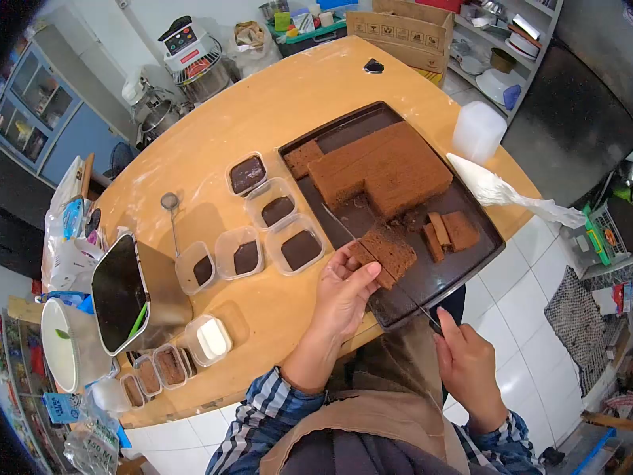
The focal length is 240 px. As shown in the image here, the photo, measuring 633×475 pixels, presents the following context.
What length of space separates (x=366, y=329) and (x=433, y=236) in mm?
168

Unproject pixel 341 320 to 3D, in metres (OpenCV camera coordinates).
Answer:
(0.028, 0.095, 0.266)

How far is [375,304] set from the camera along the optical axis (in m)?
0.328

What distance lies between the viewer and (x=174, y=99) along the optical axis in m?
1.404

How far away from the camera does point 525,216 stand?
309mm

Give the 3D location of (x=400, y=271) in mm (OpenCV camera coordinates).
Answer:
(92, 37, 255)

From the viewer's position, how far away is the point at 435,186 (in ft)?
1.050

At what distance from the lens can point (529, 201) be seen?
26.0 cm

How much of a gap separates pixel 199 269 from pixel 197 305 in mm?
67

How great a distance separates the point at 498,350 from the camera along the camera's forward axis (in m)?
0.808

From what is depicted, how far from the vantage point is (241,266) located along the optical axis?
402 millimetres

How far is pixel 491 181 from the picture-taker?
0.965 feet

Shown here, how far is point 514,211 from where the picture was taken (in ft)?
1.013

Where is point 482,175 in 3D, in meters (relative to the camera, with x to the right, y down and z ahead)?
(0.256, -0.098, 0.306)

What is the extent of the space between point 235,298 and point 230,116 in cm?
42.5
